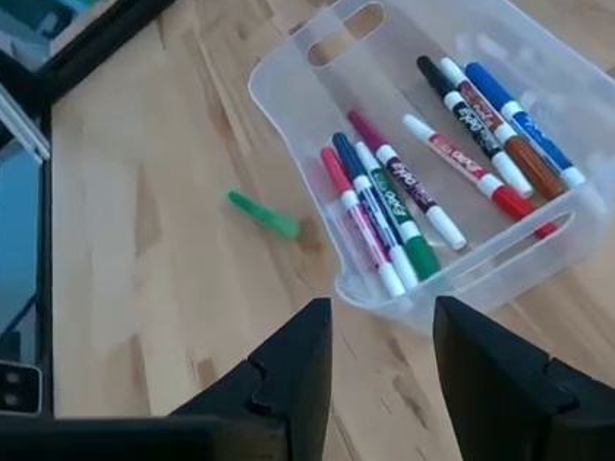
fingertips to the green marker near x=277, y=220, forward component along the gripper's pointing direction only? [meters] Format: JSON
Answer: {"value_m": 0.227}
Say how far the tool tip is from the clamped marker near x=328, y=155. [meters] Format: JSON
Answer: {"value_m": 0.236}
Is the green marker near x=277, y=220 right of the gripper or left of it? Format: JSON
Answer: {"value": "left"}
